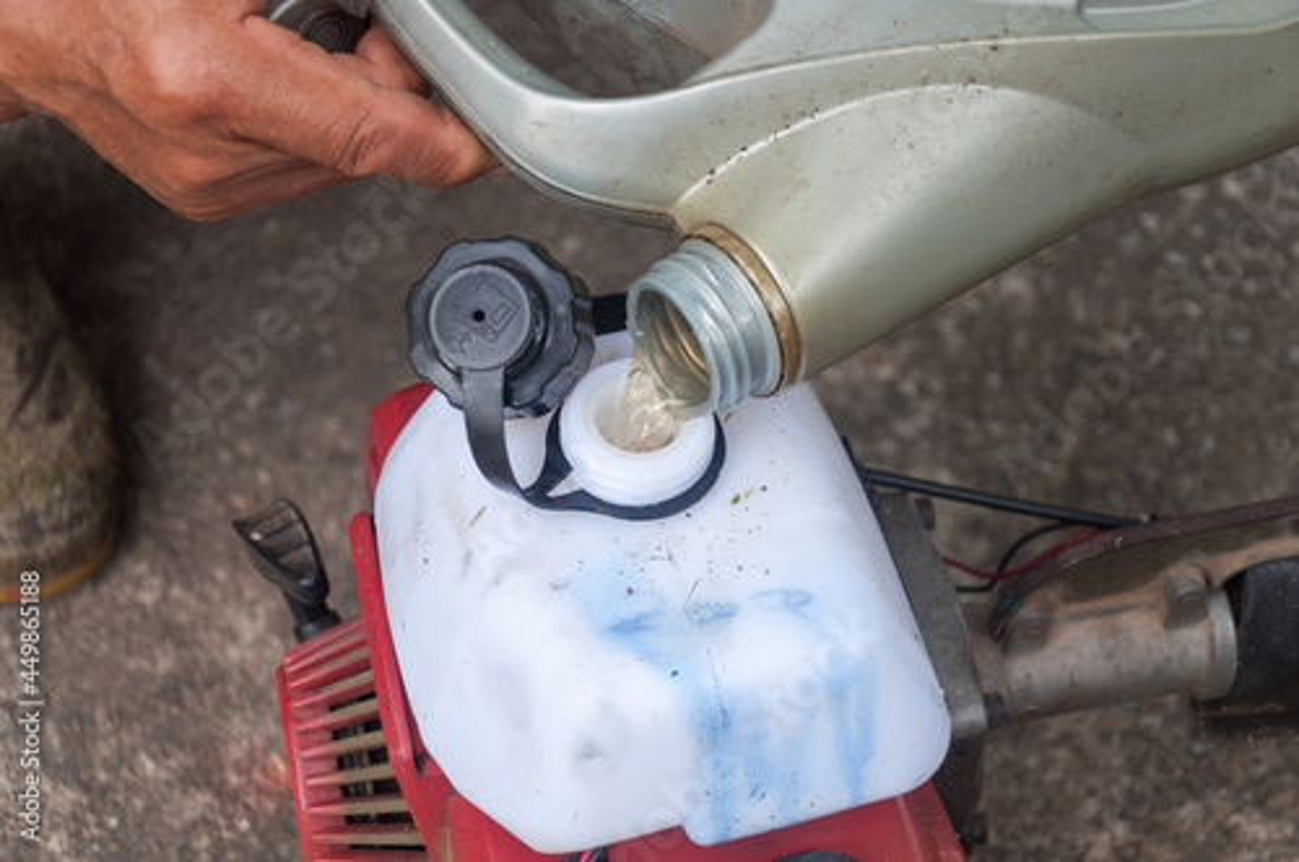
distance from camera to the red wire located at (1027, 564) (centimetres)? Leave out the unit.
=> 65.2
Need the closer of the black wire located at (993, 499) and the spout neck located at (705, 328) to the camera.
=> spout neck
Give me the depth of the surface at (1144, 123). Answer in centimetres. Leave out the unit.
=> 52.4
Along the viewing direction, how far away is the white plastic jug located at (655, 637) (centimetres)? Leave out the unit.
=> 51.4
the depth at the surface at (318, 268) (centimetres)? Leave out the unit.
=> 83.7
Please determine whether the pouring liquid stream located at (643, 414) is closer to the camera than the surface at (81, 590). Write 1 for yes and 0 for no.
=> 1
